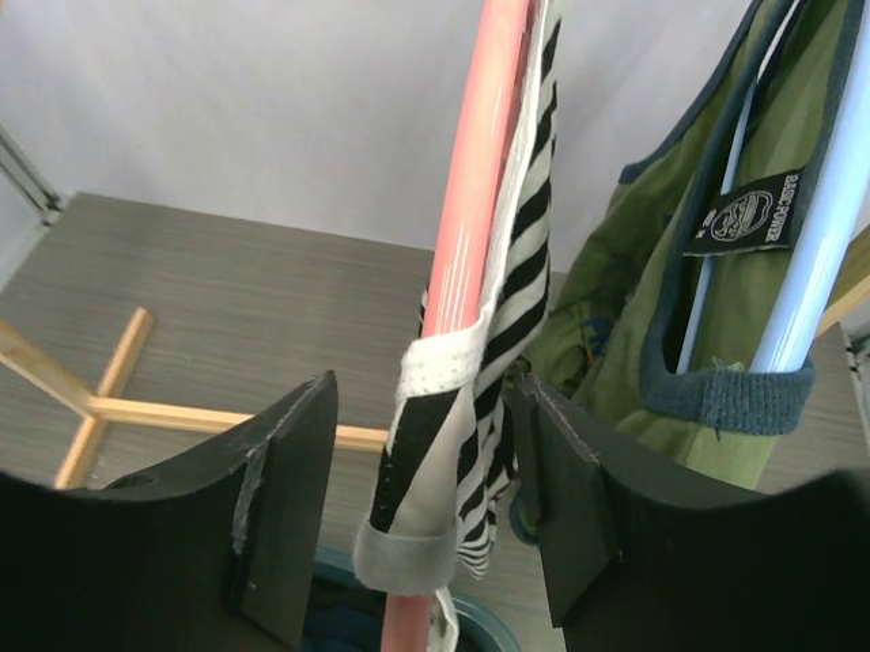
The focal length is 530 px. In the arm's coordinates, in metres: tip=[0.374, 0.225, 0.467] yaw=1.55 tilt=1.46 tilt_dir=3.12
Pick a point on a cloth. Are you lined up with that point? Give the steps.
Cloth: at (449, 465)
Where the gripper would land if it went straight down: (427, 389)
Error right in the image ≈ 0.006 m
Error up in the image ≈ -0.028 m
Image right, in the arm's axes = (cos(yaw), sin(yaw)) = (cos(1.55), sin(1.55)) = (0.021, 1.000)
Image up, in the arm's axes = (-sin(yaw), cos(yaw)) = (-1.000, 0.021)
Move = error right × image right + error up × image up = 0.006 × (0.021, 1.000) + (-0.028) × (-1.000, 0.021) = (0.028, 0.005) m
Target = tip + move = (0.374, 0.225) + (0.028, 0.005) = (0.402, 0.230) m
Length of the move = √(0.028² + 0.005²) = 0.028 m
Lined up (within 0.02 m)? 0.028 ≥ 0.02, so no
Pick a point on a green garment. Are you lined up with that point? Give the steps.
Green garment: at (714, 417)
Where the gripper would land if it went straight down: (427, 389)
Error right in the image ≈ 0.080 m
Error up in the image ≈ -0.007 m
Image right, in the arm's axes = (cos(yaw), sin(yaw)) = (cos(1.55), sin(1.55)) = (0.021, 1.000)
Image up, in the arm's axes = (-sin(yaw), cos(yaw)) = (-1.000, 0.021)
Move = error right × image right + error up × image up = 0.080 × (0.021, 1.000) + (-0.007) × (-1.000, 0.021) = (0.009, 0.080) m
Target = tip + move = (0.374, 0.225) + (0.009, 0.080) = (0.383, 0.305) m
Length of the move = √(0.009² + 0.080²) = 0.081 m
Lined up (within 0.02 m)? 0.081 ≥ 0.02, so no
